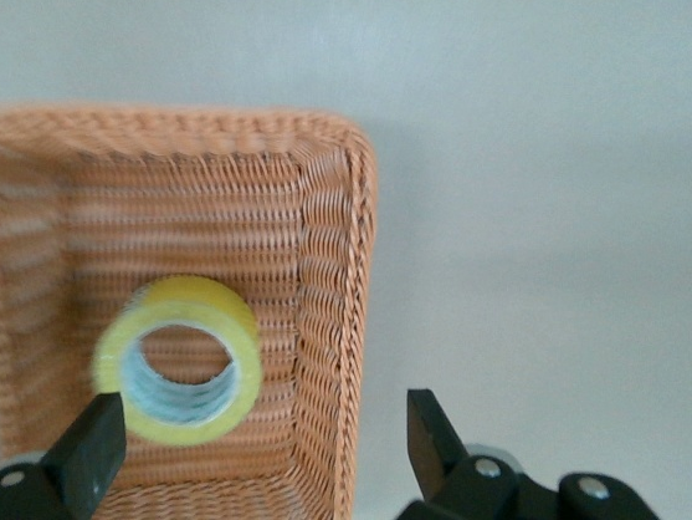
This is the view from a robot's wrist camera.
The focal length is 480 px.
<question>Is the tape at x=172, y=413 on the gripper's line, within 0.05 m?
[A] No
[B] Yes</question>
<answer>A</answer>
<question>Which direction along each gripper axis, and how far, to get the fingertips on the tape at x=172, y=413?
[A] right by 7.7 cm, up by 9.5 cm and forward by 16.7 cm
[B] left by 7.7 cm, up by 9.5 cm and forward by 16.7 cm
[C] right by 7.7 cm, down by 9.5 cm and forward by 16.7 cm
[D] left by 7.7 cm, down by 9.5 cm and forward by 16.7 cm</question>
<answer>D</answer>
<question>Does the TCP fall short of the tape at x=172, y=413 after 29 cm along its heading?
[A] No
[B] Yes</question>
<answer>A</answer>
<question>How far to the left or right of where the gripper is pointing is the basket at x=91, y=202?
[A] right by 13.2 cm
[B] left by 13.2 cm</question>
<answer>B</answer>
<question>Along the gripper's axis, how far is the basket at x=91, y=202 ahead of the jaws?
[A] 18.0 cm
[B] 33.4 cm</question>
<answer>A</answer>
